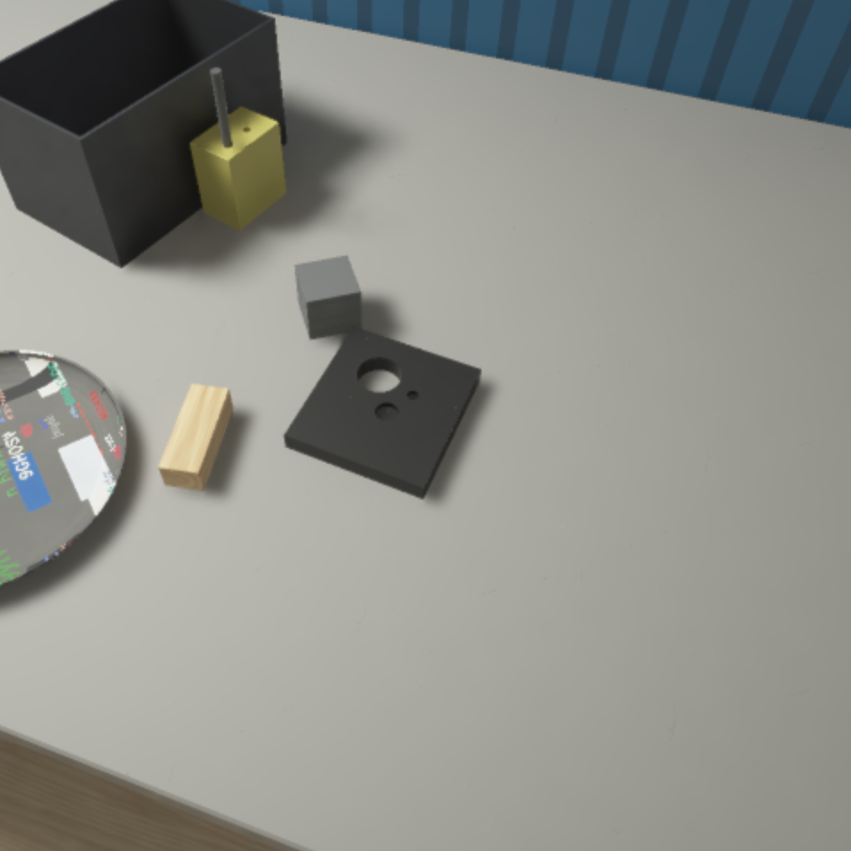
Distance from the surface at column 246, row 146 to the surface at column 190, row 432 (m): 0.259
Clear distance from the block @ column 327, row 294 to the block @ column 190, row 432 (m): 0.085
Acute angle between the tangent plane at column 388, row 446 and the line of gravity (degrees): 90
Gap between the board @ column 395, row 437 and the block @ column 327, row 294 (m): 0.007
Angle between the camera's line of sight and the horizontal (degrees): 54
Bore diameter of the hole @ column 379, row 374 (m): 0.033
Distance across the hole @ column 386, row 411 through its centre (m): 0.017
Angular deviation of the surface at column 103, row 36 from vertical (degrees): 0
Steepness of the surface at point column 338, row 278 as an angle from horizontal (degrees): 0
